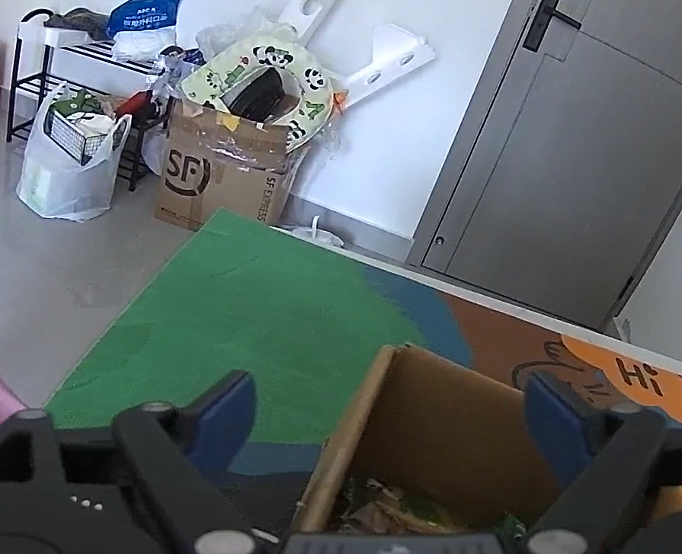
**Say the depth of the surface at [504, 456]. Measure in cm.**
26 cm

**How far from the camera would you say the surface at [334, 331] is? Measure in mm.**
424 mm

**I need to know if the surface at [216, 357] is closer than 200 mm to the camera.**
No

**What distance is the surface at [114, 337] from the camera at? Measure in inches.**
13 in

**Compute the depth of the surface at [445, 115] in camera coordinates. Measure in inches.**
71 in

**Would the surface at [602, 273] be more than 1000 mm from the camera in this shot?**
Yes

